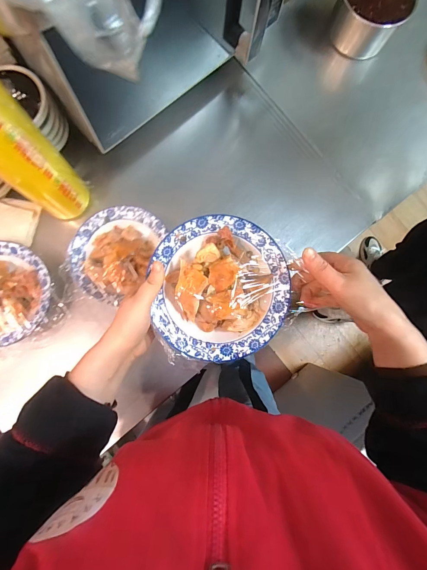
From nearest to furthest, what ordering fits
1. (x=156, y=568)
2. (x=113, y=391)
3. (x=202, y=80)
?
(x=156, y=568) → (x=113, y=391) → (x=202, y=80)

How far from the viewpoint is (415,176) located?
1.982 feet

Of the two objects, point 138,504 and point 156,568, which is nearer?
point 156,568

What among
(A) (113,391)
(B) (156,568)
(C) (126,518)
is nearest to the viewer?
(B) (156,568)

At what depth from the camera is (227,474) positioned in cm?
21.6

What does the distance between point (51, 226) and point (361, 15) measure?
2.374 ft

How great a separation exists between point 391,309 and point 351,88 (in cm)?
58.0

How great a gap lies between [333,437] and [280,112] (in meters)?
0.645

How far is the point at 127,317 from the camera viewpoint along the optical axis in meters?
0.336

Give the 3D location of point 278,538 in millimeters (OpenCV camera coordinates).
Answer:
(40, 155, 183)

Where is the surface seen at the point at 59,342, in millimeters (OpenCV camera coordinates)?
(-282, 105, 550)

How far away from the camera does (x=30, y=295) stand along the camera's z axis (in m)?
0.501

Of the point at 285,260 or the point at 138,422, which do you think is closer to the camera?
the point at 285,260

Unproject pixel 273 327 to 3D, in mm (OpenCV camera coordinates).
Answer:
(74, 52, 367)

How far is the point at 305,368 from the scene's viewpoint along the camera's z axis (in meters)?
1.266

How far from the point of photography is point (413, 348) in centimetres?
30.2

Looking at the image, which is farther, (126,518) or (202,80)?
(202,80)

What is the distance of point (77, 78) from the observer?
0.502m

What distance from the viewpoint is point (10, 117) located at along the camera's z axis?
1.064 ft

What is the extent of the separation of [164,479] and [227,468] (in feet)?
0.153

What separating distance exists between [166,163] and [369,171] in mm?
436

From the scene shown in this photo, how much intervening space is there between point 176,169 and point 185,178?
0.104ft

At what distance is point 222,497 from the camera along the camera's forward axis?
0.204 meters
